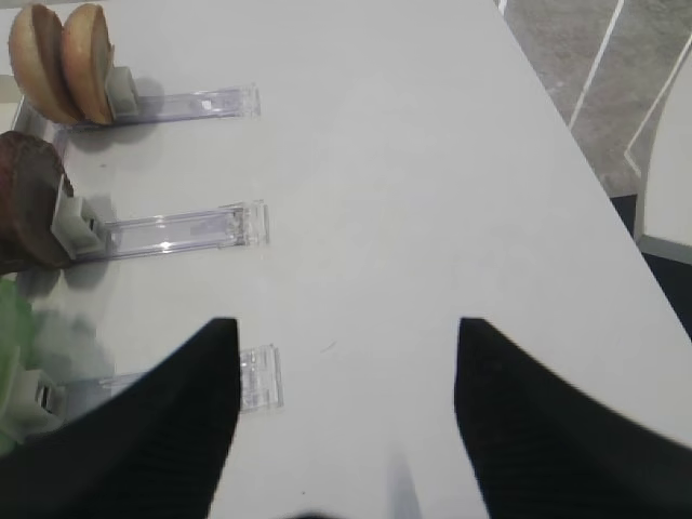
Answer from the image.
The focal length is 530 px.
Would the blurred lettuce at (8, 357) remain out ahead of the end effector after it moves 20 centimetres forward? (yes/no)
No
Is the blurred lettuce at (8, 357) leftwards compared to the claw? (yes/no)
Yes
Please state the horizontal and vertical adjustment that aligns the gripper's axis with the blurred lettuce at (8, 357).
Left: 16.5 centimetres, down: 7.9 centimetres
